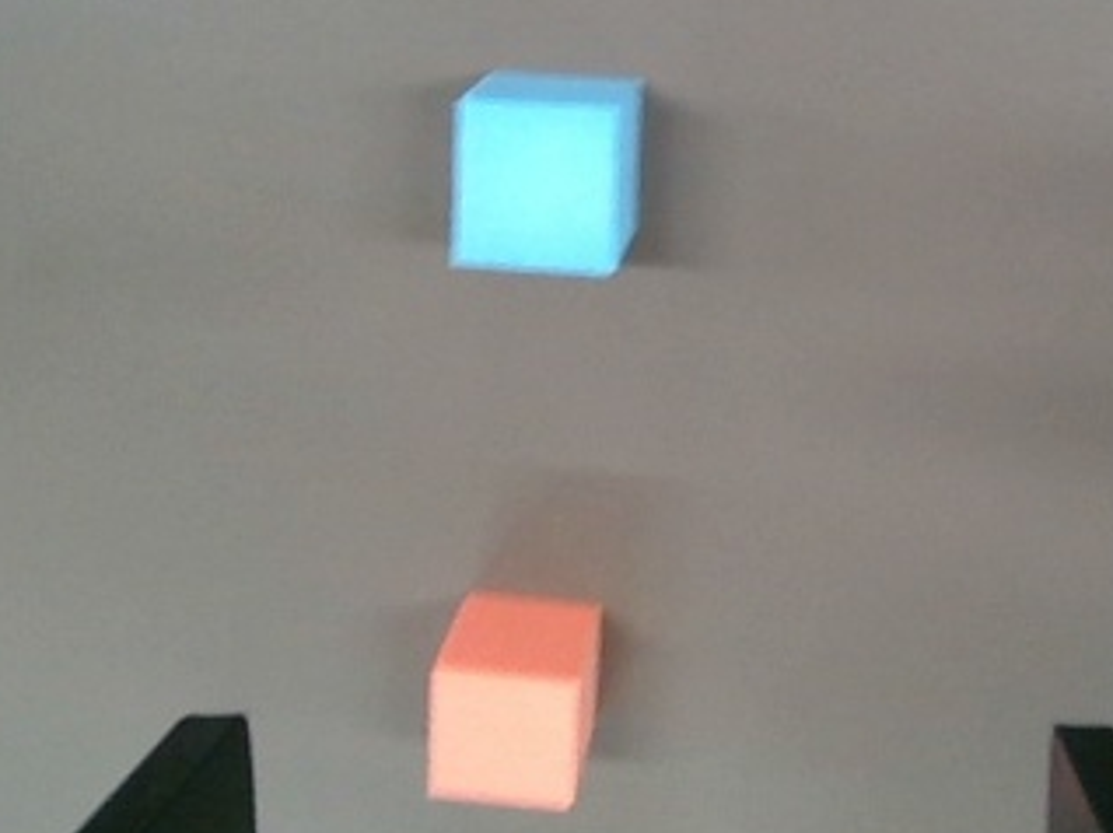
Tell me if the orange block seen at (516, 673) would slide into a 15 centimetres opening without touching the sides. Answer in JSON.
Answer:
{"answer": true}
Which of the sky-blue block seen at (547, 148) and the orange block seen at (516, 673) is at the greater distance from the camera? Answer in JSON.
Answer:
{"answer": "orange block"}
